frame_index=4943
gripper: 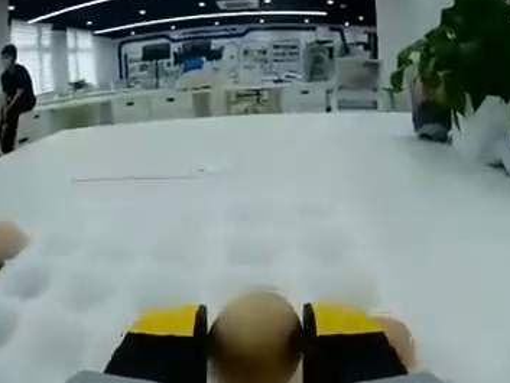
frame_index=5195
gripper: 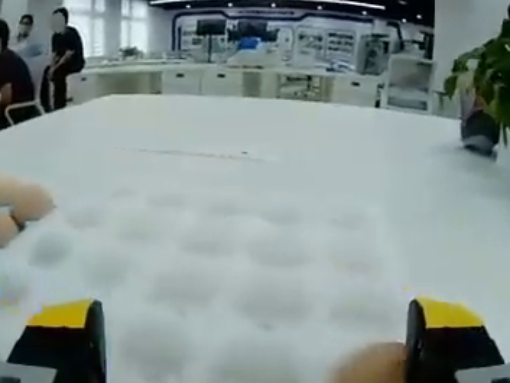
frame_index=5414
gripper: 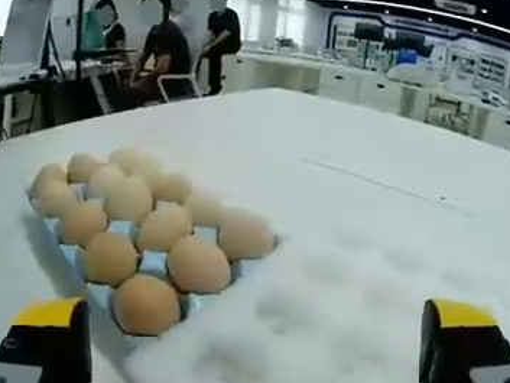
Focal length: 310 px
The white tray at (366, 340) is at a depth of 0.16 metres.
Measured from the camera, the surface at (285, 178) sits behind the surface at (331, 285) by 0.22 metres.
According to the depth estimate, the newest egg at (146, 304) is 0.16 metres from the camera.
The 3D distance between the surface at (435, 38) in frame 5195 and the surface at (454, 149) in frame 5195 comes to 3.57 metres.
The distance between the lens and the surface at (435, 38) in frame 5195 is 3.01 metres.
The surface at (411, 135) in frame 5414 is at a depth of 0.70 metres.
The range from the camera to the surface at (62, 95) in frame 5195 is 2.85 metres.
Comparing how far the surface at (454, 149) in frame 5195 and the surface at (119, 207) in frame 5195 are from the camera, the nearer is the surface at (119, 207) in frame 5195.
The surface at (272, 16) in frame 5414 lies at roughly 5.14 metres from the camera.
